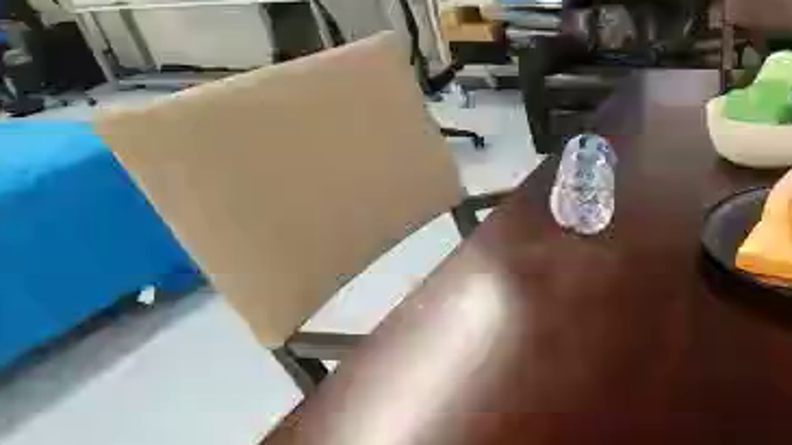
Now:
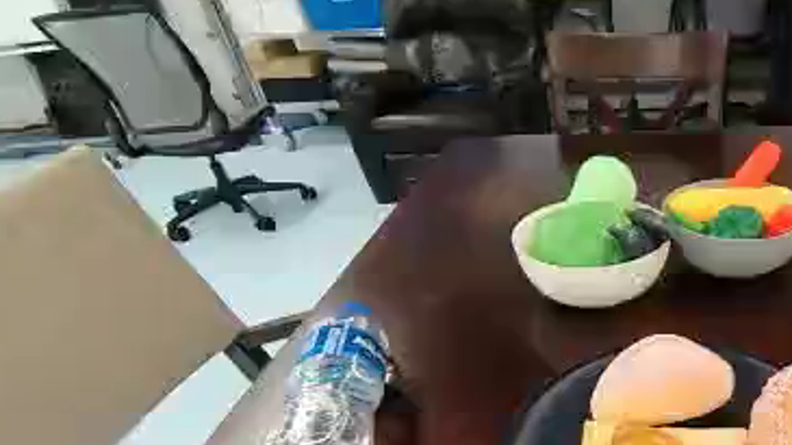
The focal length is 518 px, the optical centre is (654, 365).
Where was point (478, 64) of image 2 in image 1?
[639, 34]
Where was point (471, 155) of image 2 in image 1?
[653, 79]
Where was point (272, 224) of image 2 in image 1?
hidden
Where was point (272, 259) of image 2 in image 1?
hidden
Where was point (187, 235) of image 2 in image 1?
hidden
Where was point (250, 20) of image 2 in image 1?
out of view
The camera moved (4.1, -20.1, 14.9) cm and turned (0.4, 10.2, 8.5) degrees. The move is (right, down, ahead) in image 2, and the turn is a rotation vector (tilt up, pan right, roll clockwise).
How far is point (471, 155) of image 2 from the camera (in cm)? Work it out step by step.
Same point in image 1: (653, 79)
Lens distortion: small
With the camera's turn undone = (653, 79) rotated by (-0.4, -10.2, -8.5) degrees = (517, 87)
Parallax in y = 87 - 155 = -68 px
Pixels from centre = 87 - 365 = -278 px
Depth = (focal length × move down - pixels from centre × move ahead) / parallax = (518 × (-20.1) - (-278) × 14.9) / (-68) = (-10411.8 - (-4142.2)) / (-68) = -6269.6 / (-68) = 92.2 cm
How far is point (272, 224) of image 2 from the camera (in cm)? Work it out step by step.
Same point in image 1: hidden, so can't triangulate
Depth ≈ 234.5 cm
